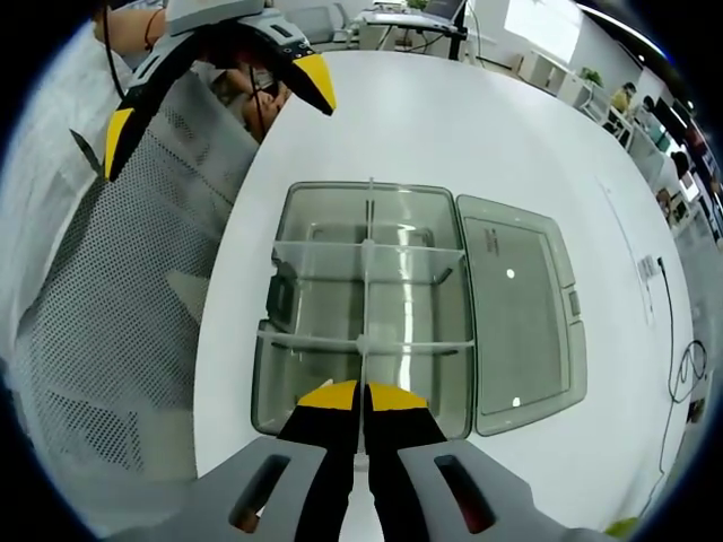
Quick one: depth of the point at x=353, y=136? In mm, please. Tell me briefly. About 253 mm from the camera.
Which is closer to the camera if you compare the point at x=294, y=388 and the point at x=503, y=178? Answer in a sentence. The point at x=294, y=388 is nearer.
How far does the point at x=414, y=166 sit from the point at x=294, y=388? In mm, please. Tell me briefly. Somewhere around 234 mm.
